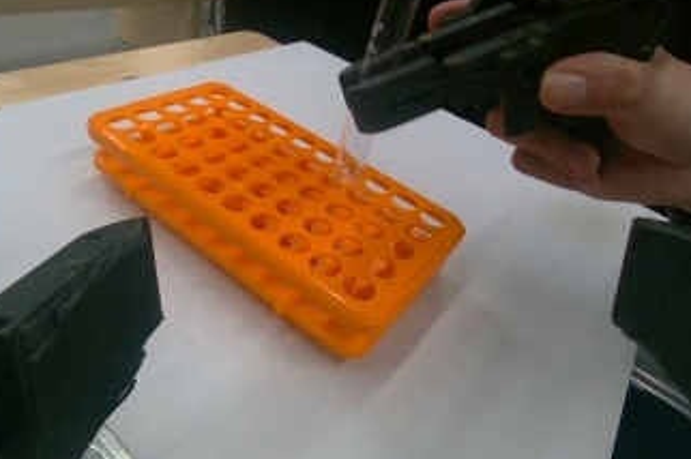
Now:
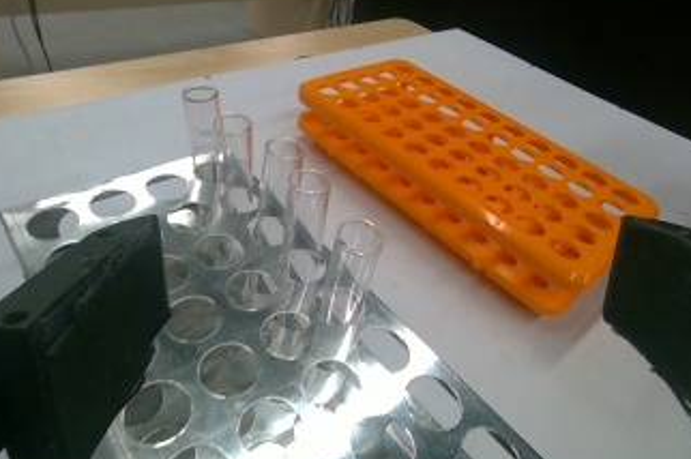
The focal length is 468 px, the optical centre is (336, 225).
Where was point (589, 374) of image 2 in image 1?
[394, 414]
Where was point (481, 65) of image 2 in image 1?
[324, 79]
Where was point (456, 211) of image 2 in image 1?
[250, 254]
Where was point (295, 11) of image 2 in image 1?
[166, 20]
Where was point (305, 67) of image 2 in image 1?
[127, 90]
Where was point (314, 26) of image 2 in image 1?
[187, 35]
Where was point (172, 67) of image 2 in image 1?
out of view
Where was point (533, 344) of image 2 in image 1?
[338, 390]
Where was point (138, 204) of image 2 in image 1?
out of view
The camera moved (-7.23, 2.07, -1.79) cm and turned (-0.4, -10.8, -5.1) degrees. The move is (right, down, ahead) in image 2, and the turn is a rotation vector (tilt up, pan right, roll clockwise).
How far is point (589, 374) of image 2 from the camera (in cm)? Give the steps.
In image 1: (394, 414)
Lens distortion: small
Corrected for the turn = (394, 414) rotated by (0.4, 10.8, 5.1) degrees = (468, 426)
Shift in x = 468 - 589 = -121 px
Pixels from centre = 468 - 336 = 132 px
Depth = (focal length * move right - pixels from centre * move ahead) / shift = (468 * (-7.23) - 132 * (-1.79)) / (-121) = (-3383.64 - (-236.28)) / (-121) = -3147.36 / (-121) = 26.0 cm
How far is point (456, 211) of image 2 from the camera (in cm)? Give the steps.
In image 1: (250, 254)
Lens distortion: small
Corrected for the turn = (250, 254) rotated by (0.4, 10.8, 5.1) degrees = (337, 247)
Shift in x = 337 - 456 = -119 px
Pixels from centre = 337 - 336 = 1 px
Depth = (focal length * move right - pixels from centre * move ahead) / shift = (468 * (-7.23) - 1 * (-1.79)) / (-119) = (-3383.64 - (-1.79)) / (-119) = -3381.85 / (-119) = 28.4 cm
